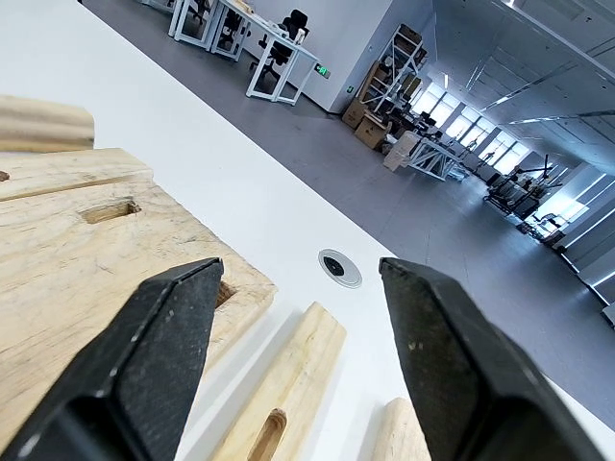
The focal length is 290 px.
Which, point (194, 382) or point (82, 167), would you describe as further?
point (82, 167)

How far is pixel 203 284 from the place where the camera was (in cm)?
8.9

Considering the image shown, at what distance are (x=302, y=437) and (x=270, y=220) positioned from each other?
0.220m

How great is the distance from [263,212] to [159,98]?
235 mm

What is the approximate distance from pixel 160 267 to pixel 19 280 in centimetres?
6.1

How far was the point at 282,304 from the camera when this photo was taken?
0.239m

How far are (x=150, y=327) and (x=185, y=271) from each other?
23 millimetres

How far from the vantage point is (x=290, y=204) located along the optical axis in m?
0.375

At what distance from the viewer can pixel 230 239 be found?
0.266 m

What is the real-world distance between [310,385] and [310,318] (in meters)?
0.050

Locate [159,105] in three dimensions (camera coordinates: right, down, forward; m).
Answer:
(-0.190, -0.189, 0.384)

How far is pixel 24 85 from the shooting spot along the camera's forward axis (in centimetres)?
27.1

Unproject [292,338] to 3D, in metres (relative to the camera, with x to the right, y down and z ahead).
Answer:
(-0.007, 0.058, 0.189)

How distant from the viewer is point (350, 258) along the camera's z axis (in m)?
0.353

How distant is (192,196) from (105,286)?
152 mm

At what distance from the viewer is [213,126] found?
1.390 ft

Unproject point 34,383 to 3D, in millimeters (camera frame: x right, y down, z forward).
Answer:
(-100, 50, 107)

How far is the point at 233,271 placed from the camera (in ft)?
0.652

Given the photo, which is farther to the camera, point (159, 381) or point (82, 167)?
point (82, 167)

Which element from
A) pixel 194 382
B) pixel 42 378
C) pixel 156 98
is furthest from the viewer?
pixel 156 98

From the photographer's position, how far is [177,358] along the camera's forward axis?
0.235 ft

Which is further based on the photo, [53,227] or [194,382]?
[53,227]

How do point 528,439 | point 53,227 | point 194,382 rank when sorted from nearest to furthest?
1. point 528,439
2. point 194,382
3. point 53,227
